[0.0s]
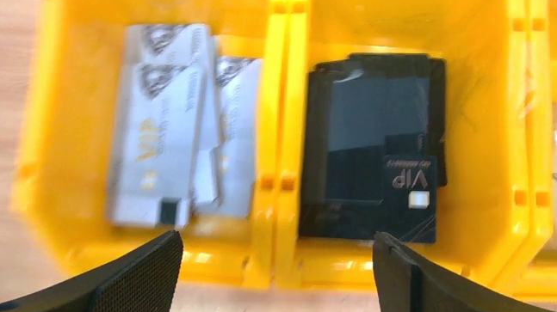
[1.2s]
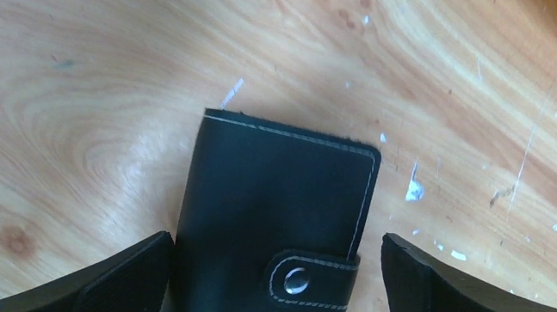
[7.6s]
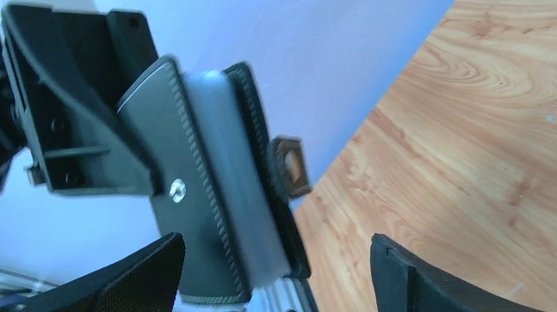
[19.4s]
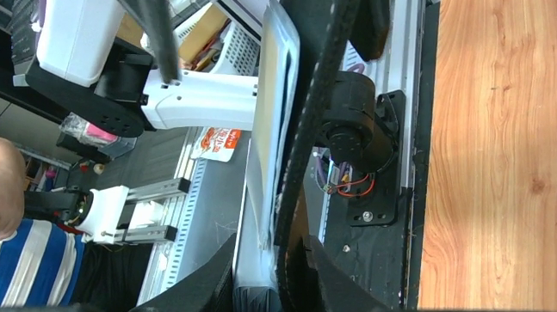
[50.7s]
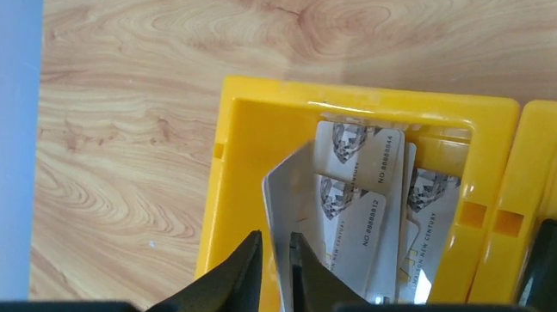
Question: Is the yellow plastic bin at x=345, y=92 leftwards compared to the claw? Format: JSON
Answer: {"answer": false}

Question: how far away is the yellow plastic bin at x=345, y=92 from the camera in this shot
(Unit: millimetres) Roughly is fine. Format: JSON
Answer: {"answer_mm": 132}

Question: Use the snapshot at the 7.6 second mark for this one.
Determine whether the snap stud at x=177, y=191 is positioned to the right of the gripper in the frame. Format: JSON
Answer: {"answer": false}

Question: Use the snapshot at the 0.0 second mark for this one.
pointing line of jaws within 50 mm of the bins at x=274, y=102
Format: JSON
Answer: {"answer": true}

